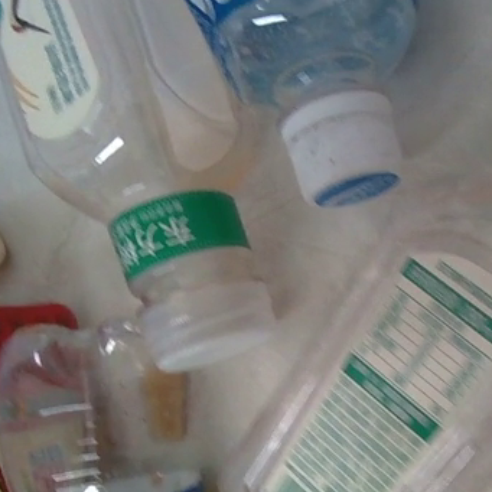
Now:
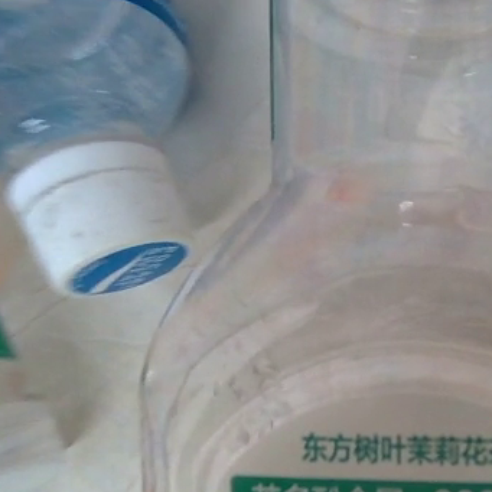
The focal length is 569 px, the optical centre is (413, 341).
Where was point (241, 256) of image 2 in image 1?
[430, 190]
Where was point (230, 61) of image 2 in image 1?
[444, 23]
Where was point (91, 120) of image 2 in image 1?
[347, 72]
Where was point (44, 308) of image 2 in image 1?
[264, 212]
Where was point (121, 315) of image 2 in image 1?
[325, 226]
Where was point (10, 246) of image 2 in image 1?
[245, 159]
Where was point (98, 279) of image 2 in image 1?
[331, 195]
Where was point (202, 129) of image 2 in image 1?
[412, 79]
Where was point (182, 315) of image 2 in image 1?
[375, 232]
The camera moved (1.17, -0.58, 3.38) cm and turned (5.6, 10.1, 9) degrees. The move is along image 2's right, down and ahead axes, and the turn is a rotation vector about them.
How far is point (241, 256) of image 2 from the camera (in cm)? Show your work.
Same point in image 1: (430, 190)
Lens distortion: small
Corrected for the turn = (430, 190) rotated by (-5.6, -10.1, -9) degrees = (311, 254)
Disparity in x = 311 - 241 = 70 px
Pixels from centre = 311 - 413 = -102 px
Depth = (focal length * move right - pixels from centre * move ahead) / disparity = (569 * 1.17 - (-102) * 3.38) / 70 = (665.73 - (-344.76)) / 70 = 1010.49 / 70 = 14.4 cm
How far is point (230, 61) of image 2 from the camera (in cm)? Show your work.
Same point in image 1: (444, 23)
Lens distortion: small
Corrected for the turn = (444, 23) rotated by (-5.6, -10.1, -9) degrees = (300, 96)
Disparity in x = 300 - 230 = 70 px
Pixels from centre = 300 - 413 = -113 px
Depth = (focal length * move right - pixels from centre * move ahead) / disparity = (569 * 1.17 - (-113) * 3.38) / 70 = (665.73 - (-381.94)) / 70 = 1047.67 / 70 = 15.0 cm
